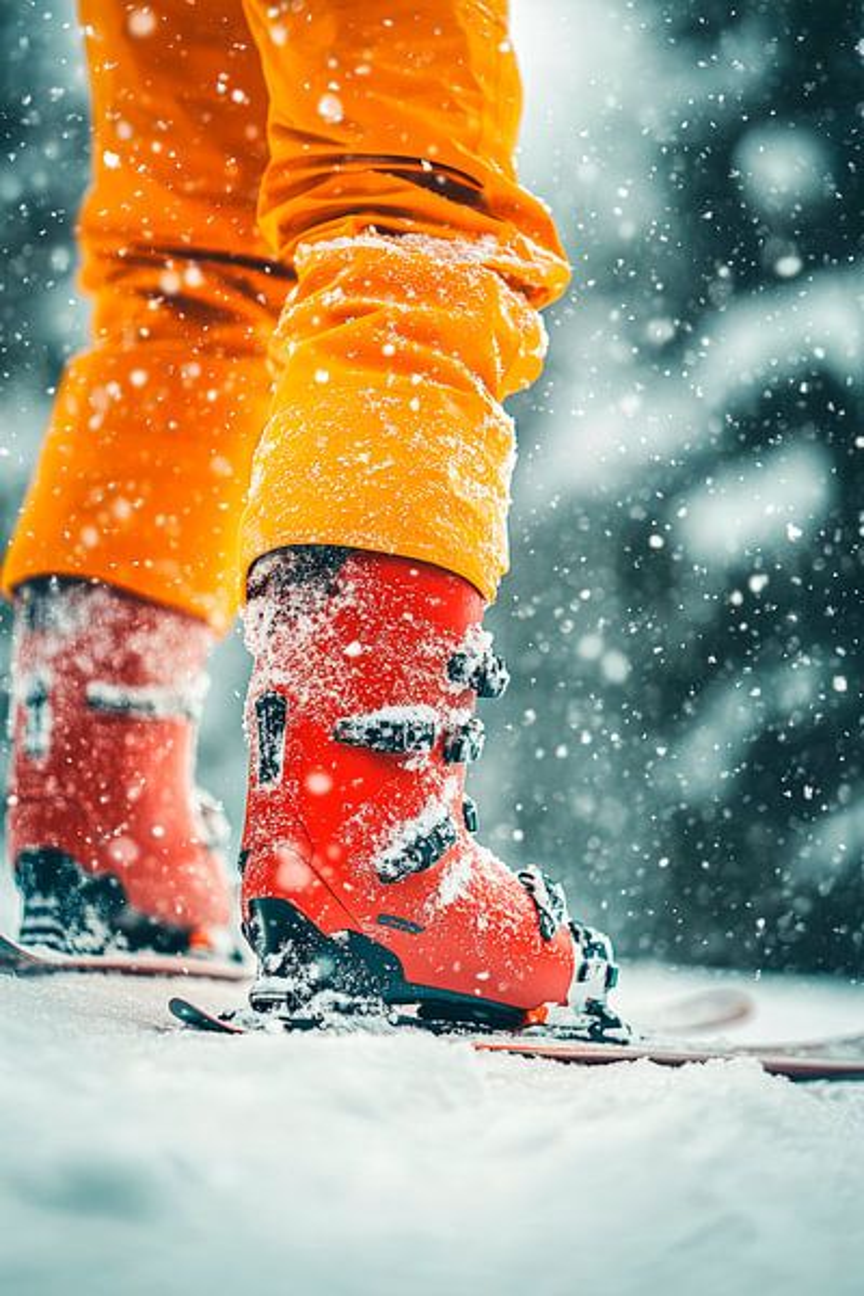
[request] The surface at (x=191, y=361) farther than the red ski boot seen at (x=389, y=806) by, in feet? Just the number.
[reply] 1.3
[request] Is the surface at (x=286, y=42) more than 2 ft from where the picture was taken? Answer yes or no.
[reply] yes
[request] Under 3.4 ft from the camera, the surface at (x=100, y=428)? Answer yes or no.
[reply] no
